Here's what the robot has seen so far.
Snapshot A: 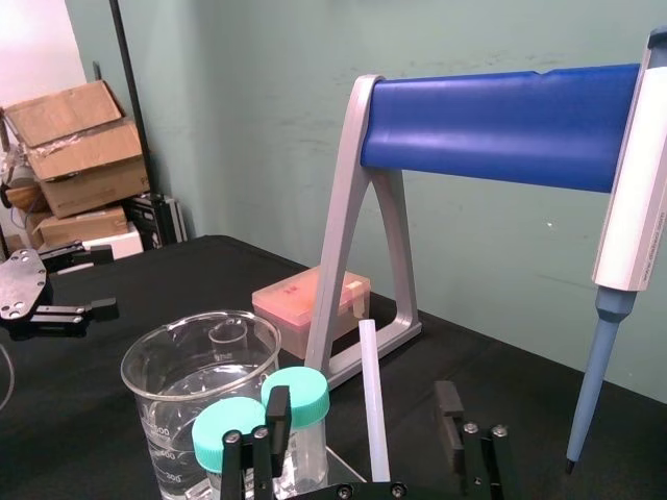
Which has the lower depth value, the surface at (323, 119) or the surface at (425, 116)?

The surface at (425, 116)

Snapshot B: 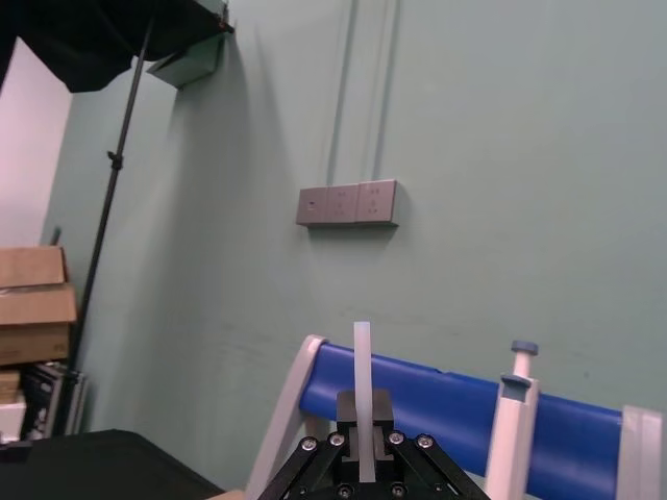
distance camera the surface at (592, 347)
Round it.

Approximately 61 centimeters

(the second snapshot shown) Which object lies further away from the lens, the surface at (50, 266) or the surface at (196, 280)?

The surface at (50, 266)

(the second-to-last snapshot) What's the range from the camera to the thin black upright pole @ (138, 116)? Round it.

Approximately 106 centimeters

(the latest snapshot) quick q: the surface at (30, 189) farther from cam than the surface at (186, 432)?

Yes

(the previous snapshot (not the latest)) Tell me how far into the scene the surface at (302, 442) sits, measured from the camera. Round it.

Approximately 20 centimeters

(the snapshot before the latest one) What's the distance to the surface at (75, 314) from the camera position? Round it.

Approximately 33 centimeters

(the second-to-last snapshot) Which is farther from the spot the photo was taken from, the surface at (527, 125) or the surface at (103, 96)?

The surface at (103, 96)

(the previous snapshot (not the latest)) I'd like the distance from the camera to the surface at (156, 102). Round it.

Approximately 163 centimeters

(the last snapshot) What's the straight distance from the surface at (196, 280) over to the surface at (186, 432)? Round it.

Approximately 44 centimeters

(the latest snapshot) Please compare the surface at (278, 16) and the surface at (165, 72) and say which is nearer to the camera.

The surface at (278, 16)

